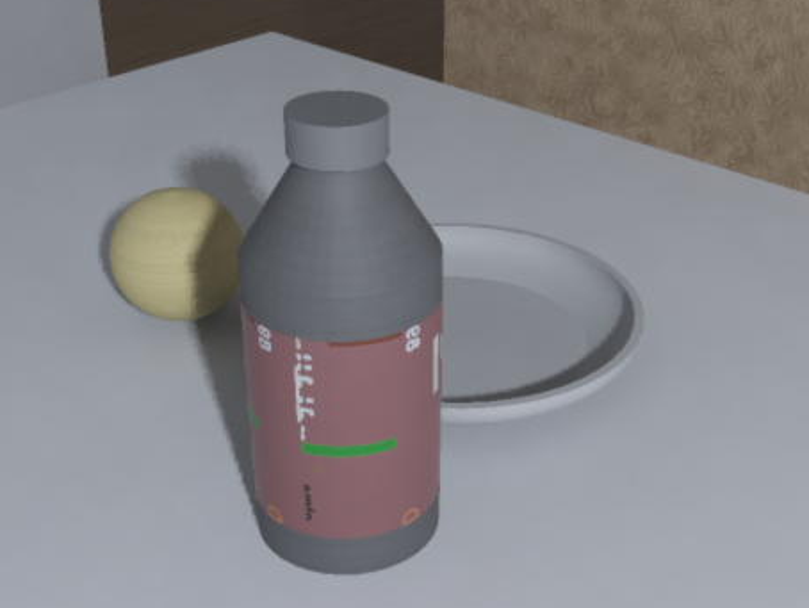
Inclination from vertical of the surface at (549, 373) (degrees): 90
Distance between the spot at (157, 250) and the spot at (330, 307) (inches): 7
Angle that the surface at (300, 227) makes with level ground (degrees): 58
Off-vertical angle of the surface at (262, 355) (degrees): 0
